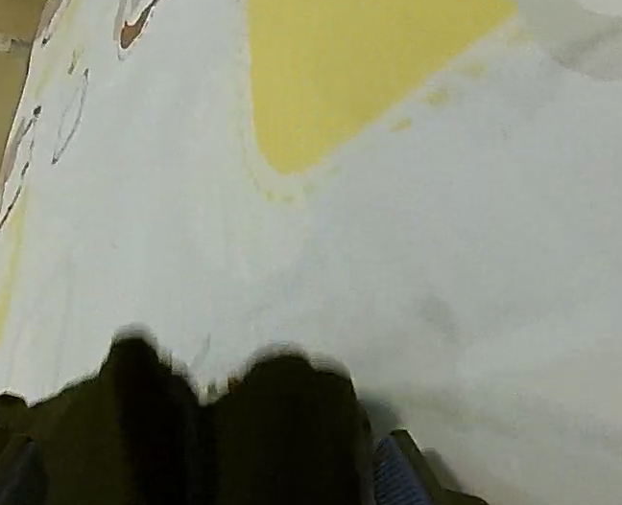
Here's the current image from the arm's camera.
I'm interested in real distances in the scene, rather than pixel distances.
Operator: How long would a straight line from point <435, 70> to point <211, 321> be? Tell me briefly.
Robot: I get 4.7 in.
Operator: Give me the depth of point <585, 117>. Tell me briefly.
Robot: Estimated at 4.3 in.
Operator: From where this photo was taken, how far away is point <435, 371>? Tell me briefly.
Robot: I'd say 4.9 in.
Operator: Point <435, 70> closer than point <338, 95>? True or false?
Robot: true
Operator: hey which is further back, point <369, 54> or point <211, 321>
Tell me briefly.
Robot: The more distant is point <211, 321>.
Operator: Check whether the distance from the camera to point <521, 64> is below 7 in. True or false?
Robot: true
